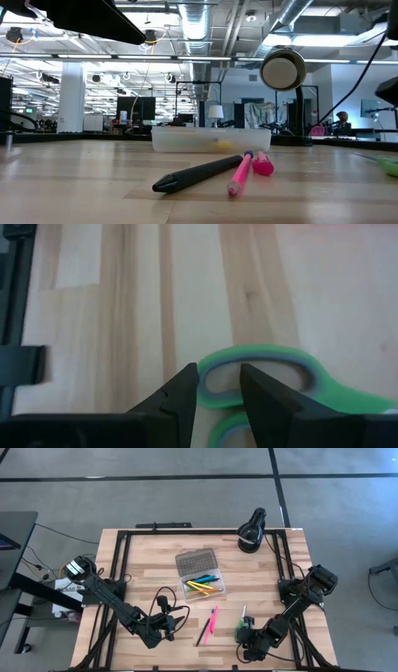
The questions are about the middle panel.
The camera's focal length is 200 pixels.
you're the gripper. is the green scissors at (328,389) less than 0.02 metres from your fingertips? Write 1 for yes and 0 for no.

0

